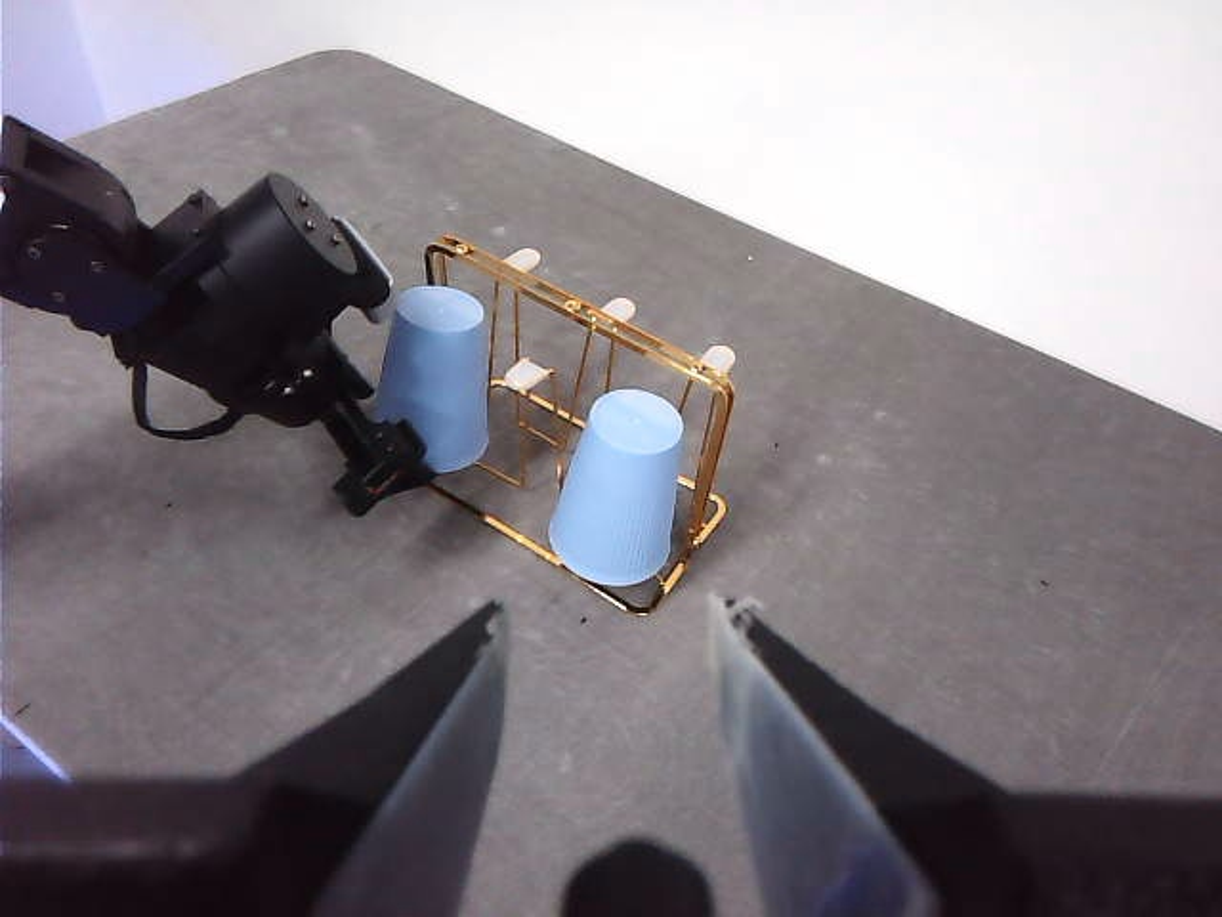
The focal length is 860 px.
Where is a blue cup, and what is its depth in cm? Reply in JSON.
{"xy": [613, 516], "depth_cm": 51.0}
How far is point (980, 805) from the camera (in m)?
0.061
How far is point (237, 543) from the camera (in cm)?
57.9
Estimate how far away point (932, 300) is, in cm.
86.8
